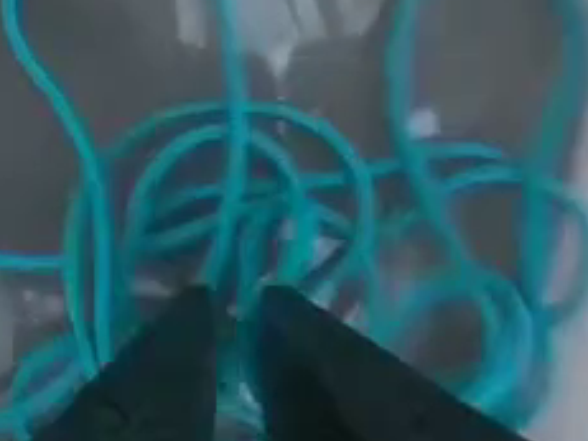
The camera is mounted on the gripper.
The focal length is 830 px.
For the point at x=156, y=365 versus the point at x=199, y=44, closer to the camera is the point at x=156, y=365.
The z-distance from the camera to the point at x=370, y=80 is 0.124 m.
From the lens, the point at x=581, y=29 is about 0.130 m away.
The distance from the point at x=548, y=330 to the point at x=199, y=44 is 0.075 m.
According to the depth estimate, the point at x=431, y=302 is 0.138 m from the camera.
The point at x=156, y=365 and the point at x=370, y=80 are 0.061 m apart.
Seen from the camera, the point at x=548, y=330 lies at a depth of 0.145 m.
